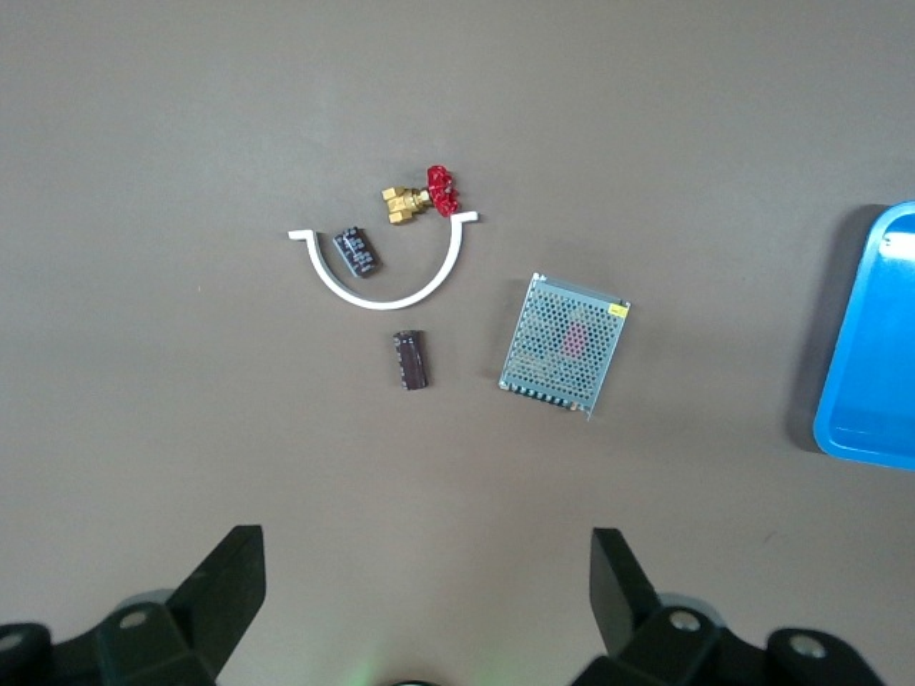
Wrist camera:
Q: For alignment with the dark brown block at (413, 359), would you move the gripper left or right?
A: Left
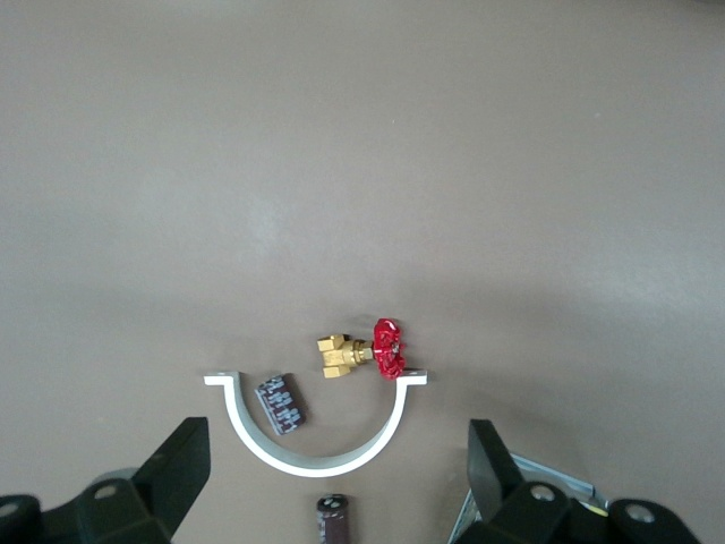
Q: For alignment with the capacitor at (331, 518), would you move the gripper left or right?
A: Left
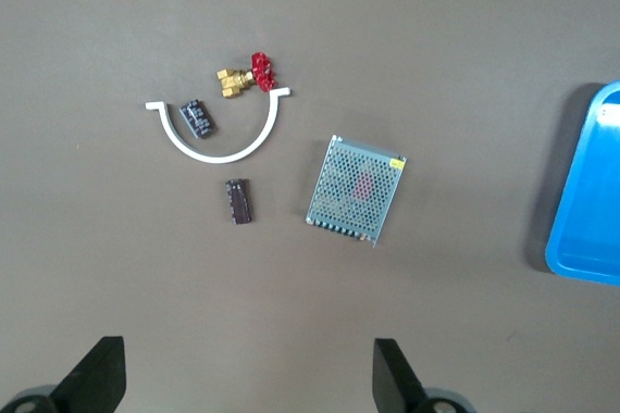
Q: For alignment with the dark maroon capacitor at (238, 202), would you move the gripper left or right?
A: Left
